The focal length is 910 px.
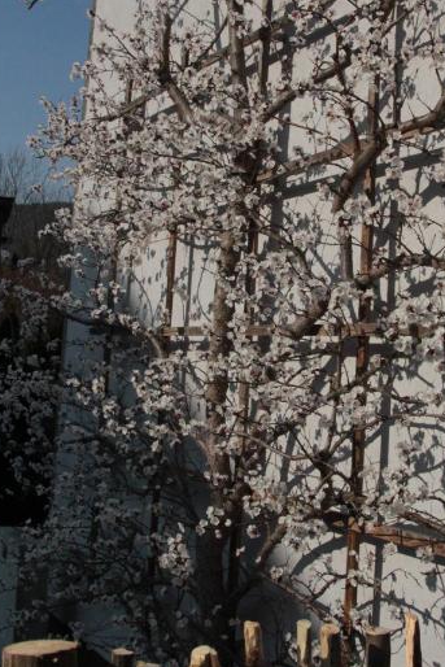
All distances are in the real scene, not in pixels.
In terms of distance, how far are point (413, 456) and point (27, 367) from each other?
568 centimetres

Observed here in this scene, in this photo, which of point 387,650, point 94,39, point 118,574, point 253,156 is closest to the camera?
point 387,650

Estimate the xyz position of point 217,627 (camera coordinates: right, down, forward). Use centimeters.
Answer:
(-2, 114, 367)

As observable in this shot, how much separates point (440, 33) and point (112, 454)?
2617 mm

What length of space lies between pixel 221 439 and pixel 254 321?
51 centimetres

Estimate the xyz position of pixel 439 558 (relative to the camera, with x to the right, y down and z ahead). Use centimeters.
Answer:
(68, 70, 289)

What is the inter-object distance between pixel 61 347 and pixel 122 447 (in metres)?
3.32

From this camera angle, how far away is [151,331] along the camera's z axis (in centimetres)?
453

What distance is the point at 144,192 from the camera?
4.46m

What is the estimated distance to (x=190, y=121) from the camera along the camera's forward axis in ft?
13.0

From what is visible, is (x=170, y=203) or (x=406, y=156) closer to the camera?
(x=406, y=156)

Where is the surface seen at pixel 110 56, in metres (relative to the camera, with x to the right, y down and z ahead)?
(-0.63, -1.56, 5.05)

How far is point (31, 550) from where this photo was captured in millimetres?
4823

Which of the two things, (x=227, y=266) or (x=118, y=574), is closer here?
(x=227, y=266)

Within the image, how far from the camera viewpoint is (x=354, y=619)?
3117mm

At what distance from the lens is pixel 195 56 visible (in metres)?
4.67

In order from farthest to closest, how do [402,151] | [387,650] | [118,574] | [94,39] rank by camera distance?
1. [94,39]
2. [118,574]
3. [402,151]
4. [387,650]

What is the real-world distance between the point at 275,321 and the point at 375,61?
1.04 metres

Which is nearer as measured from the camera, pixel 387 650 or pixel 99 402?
pixel 387 650

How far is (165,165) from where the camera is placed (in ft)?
14.2

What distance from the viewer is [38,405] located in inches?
195

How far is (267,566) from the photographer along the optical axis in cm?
380

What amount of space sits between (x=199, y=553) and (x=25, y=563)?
155cm
